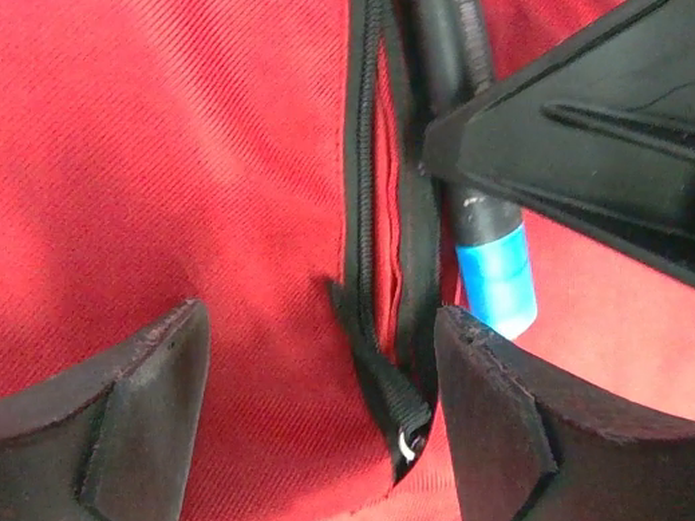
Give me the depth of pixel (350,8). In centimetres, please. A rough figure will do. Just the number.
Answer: 14
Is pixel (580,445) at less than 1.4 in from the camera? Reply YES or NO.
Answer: NO
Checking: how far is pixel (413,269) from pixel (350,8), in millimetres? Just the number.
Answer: 72
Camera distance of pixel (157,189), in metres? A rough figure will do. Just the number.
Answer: 0.13
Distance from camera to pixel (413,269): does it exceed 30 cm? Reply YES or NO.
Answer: NO
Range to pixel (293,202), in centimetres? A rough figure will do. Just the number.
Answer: 15
